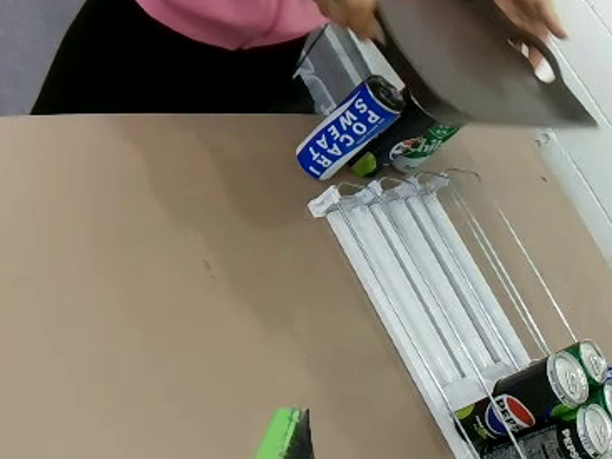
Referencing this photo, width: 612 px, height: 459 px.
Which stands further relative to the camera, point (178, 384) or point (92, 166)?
point (92, 166)

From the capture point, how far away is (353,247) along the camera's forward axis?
0.646 m

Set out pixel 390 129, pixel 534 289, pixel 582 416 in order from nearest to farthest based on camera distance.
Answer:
pixel 582 416, pixel 390 129, pixel 534 289

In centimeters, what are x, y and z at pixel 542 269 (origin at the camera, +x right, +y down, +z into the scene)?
(37.0, 6.4, 90.1)

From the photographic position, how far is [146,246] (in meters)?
0.504

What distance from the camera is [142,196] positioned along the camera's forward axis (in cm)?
52.7

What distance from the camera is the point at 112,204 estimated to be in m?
0.503

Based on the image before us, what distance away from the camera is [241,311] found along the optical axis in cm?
52.8

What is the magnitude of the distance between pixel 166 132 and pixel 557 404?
0.452 metres

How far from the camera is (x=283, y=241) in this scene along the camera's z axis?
60.3cm

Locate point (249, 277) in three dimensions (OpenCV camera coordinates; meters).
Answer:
(-0.052, 0.044, 0.552)

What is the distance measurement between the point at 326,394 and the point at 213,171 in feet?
0.792

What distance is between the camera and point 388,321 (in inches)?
24.47

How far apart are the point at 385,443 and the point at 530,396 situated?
0.472 ft

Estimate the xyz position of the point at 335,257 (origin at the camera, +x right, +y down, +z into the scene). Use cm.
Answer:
(3.0, 3.0, 63.5)

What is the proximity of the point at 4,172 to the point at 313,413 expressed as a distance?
13.06 inches

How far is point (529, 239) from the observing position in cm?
92.0

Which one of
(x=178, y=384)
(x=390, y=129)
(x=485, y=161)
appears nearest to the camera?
(x=178, y=384)

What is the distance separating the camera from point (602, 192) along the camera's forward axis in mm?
1916

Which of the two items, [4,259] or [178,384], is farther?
[178,384]

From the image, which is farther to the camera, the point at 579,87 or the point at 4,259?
the point at 579,87

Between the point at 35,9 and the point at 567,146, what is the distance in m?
1.843

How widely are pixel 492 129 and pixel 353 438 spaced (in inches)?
27.70
